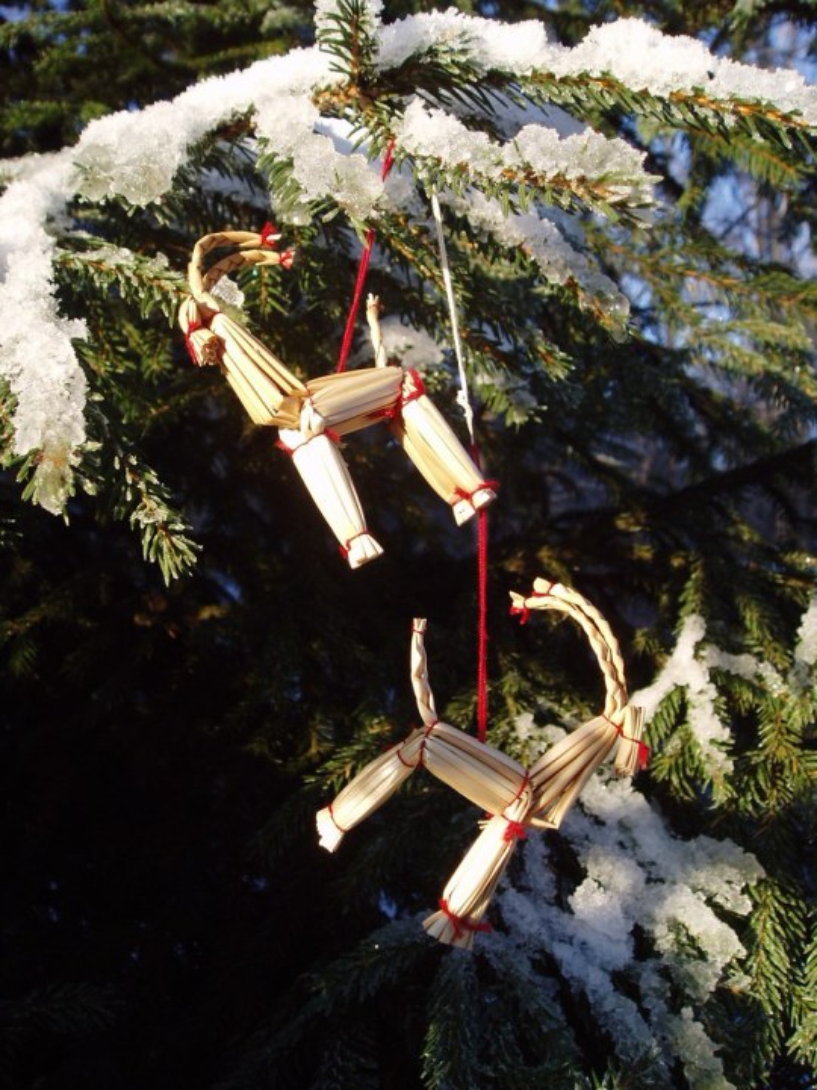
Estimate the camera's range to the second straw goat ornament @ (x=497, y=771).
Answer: The depth is 0.341 m.
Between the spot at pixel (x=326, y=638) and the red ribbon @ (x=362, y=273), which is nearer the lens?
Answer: Looks like the red ribbon @ (x=362, y=273).
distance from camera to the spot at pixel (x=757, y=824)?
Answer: About 0.449 m from the camera.
